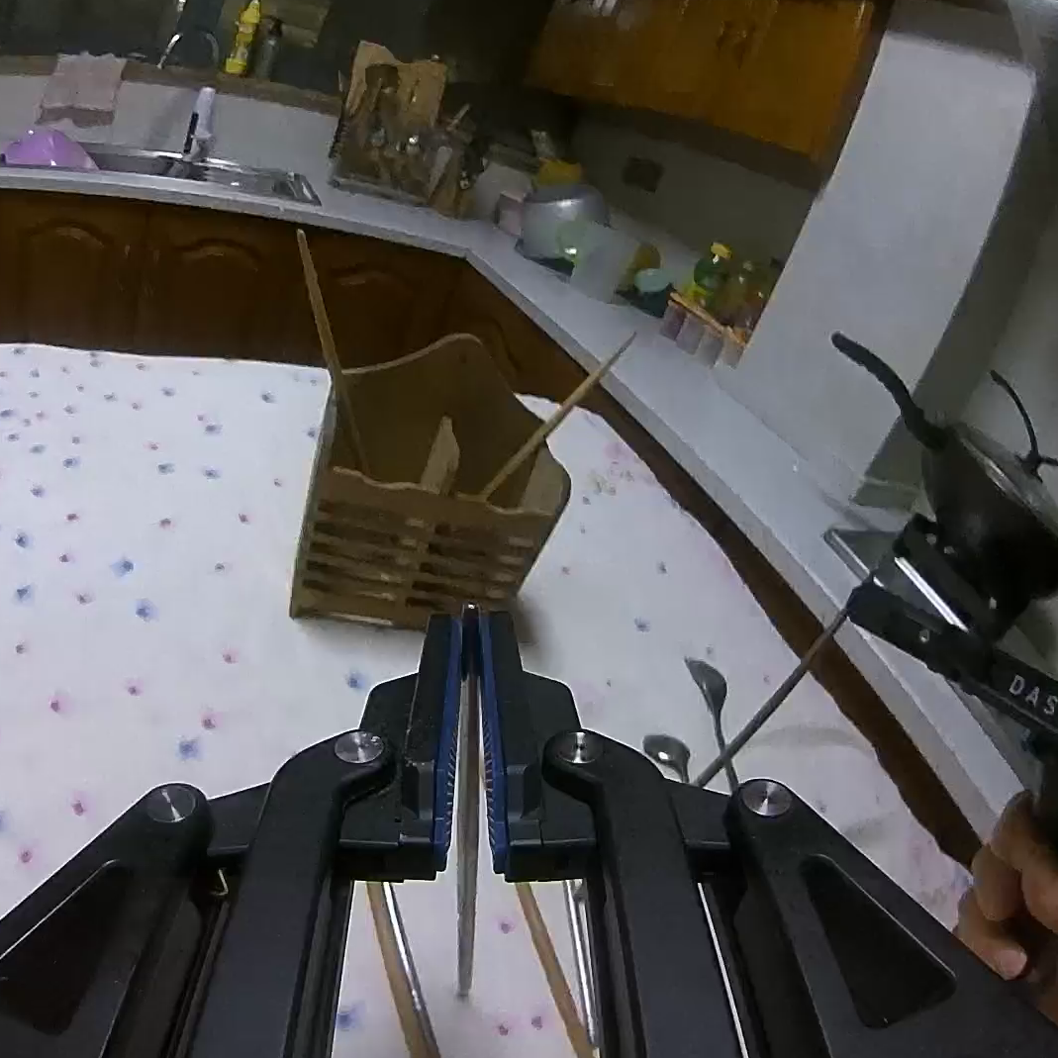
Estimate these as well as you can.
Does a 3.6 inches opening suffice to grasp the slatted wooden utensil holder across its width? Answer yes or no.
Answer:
no
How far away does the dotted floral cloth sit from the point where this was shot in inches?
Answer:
11.5 inches
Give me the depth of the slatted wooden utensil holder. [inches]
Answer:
14.0 inches
